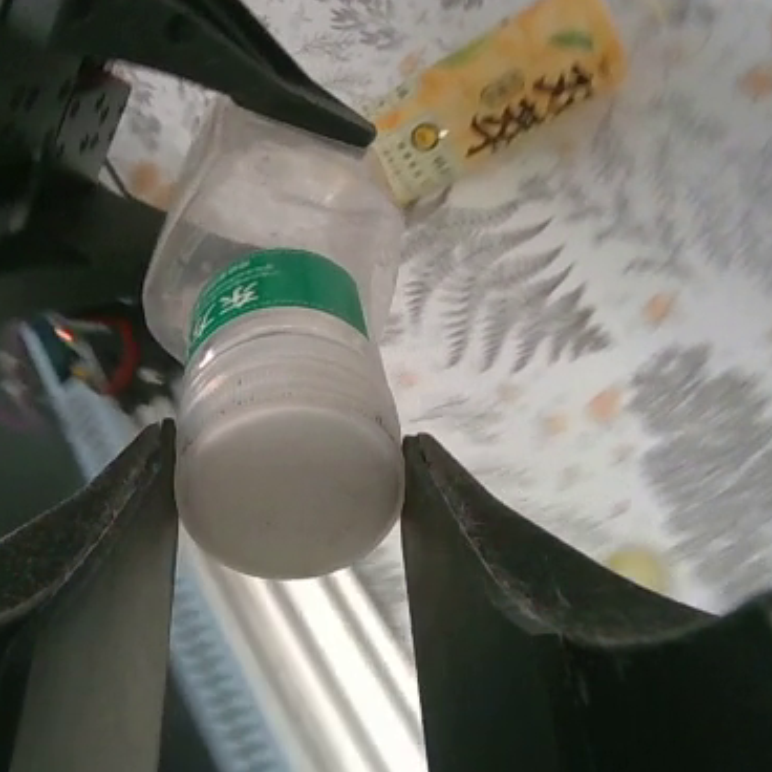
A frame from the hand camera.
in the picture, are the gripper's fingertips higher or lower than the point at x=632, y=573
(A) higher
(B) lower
(A)
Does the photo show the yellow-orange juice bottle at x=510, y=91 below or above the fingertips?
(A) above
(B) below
(A)
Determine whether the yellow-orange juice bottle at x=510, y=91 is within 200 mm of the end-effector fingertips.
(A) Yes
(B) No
(B)
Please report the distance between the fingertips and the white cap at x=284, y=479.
0.016 m
